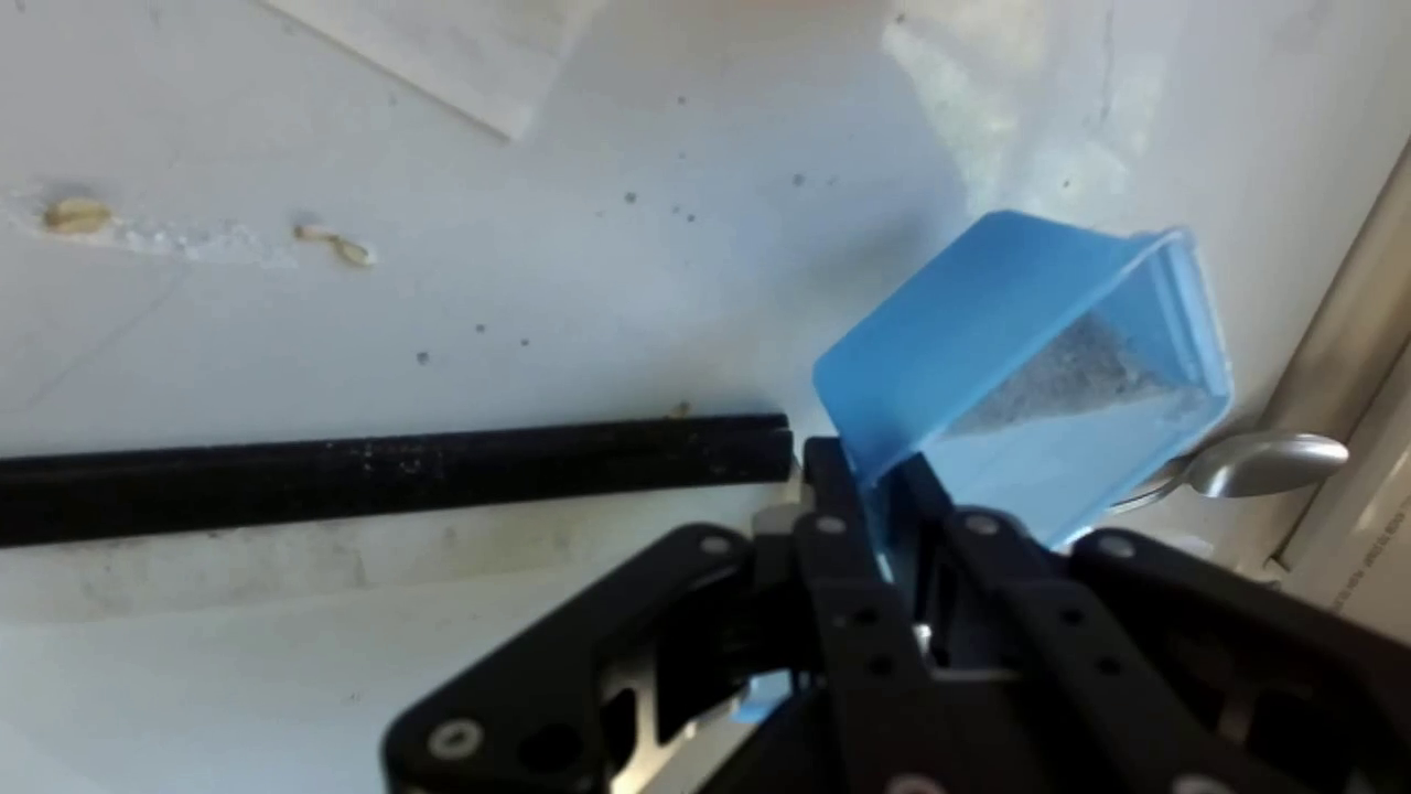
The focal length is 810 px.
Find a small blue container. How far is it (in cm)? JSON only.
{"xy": [987, 309], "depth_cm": 15.5}
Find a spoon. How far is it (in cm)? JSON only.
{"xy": [1268, 464], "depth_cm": 28.3}
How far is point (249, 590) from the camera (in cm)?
18.9
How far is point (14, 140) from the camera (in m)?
0.130
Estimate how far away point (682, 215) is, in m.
0.172
